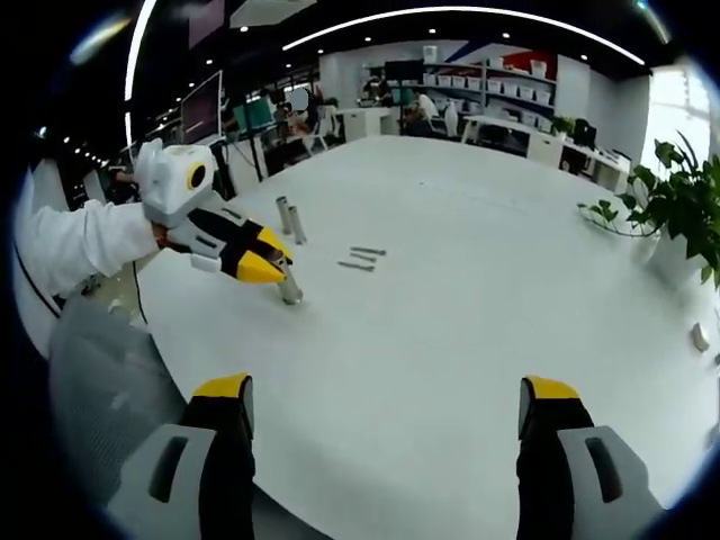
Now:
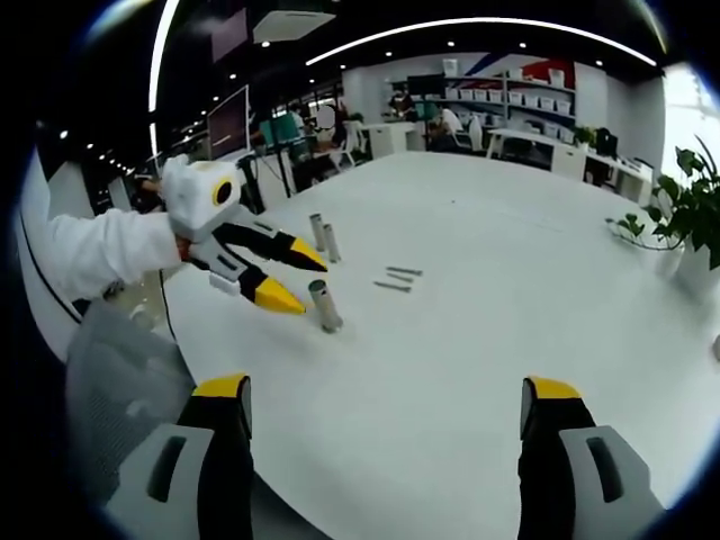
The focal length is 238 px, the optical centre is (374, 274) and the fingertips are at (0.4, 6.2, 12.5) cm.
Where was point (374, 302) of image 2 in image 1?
[339, 282]
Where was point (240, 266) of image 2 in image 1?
[219, 243]
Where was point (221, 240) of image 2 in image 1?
[195, 222]
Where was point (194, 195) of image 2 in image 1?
[168, 179]
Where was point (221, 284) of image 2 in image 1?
[202, 263]
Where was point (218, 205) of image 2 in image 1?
[192, 189]
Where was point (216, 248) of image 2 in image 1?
[193, 229]
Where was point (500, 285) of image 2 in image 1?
[466, 265]
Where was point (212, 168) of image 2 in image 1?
[186, 152]
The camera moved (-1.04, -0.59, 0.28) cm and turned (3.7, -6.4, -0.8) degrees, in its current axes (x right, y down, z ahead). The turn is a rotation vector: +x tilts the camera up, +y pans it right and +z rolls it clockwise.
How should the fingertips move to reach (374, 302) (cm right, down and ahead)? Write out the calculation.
Same point in image 1: (339, 282)
Lens distortion: small
With the camera's turn undone = (339, 282) rotated by (-3.7, 6.4, 0.8) degrees = (366, 297)
Parallax in x = 366 - 374 = -8 px, too small to triangulate
Estimated depth: about 29.6 cm
Right of the camera = (x - centre x) * depth / focal length = (374 - 374) * 29.6 / 238 = 0.0 cm
Down from the camera = (y - centre y) * depth / focal length = (302 - 274) * 29.6 / 238 = 3.5 cm
Offset = (right, down, depth) - fingertips = (0.0, 3.5, 29.6) - (0.4, 6.2, 12.5) = (-0.4, -2.7, 17.1) cm
Would closing now pinch that exact spot? no
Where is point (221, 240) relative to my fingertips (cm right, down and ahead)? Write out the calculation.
Same point in image 1: (195, 222)
Lens distortion: too large to triangulate
Estimated depth: about 21.5 cm
Right of the camera: about -16.4 cm
Down from the camera: about -3.7 cm
Offset = (right, down, depth) - fingertips = (-16.4, -3.7, 21.5) - (0.4, 6.2, 12.5) = (-16.8, -9.9, 9.0) cm
Would closing now pinch that exact spot? no
